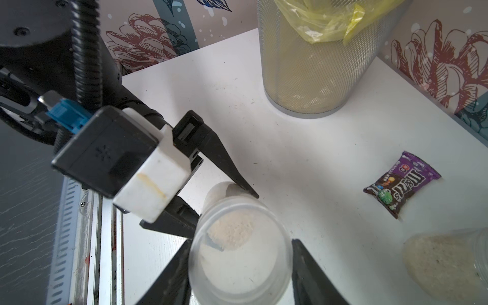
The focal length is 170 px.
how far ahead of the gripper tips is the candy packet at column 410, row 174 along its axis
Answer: 191 millimeters.
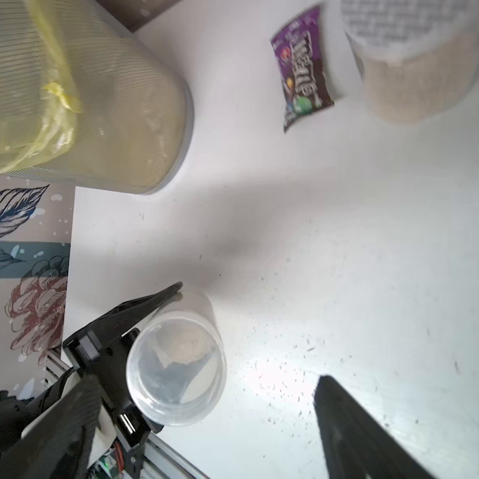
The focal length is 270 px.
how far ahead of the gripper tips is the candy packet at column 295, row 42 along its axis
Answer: 316 millimeters.
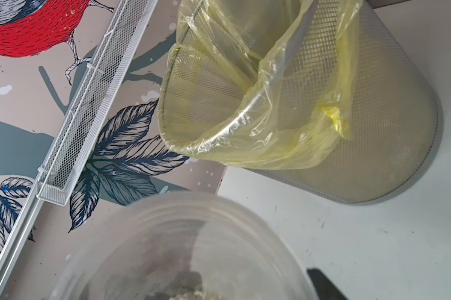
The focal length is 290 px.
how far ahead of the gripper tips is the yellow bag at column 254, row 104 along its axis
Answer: 140 millimeters.
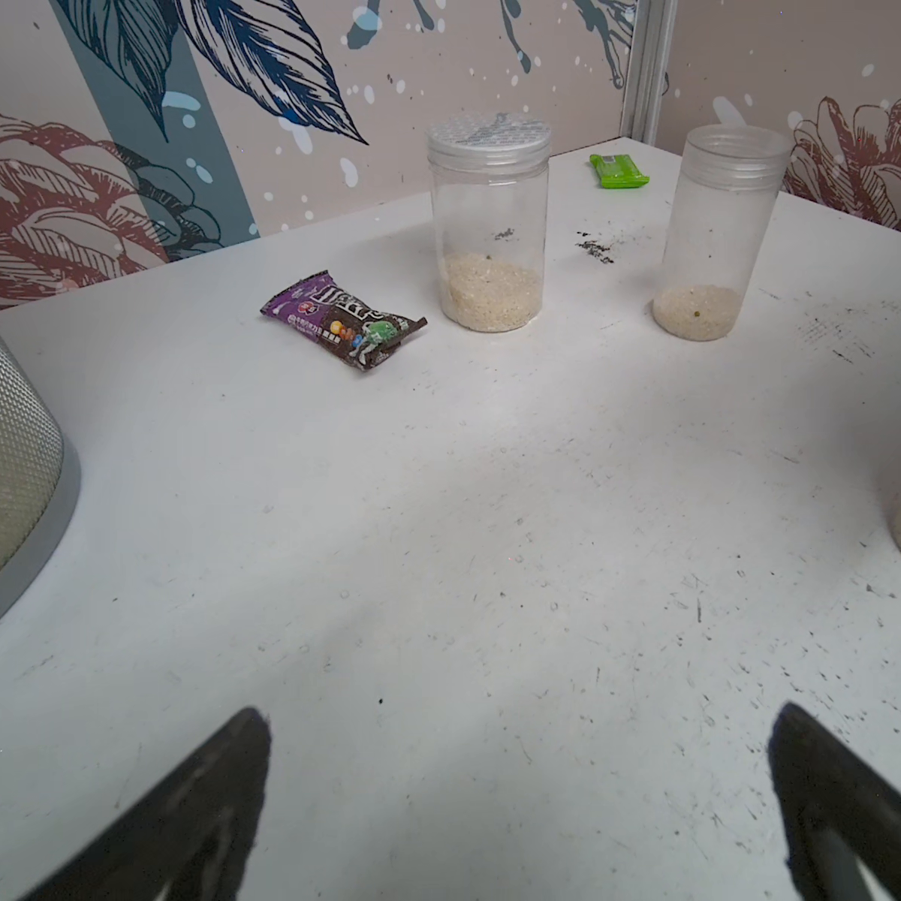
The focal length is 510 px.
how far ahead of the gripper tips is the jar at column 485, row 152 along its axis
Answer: 283 millimeters.
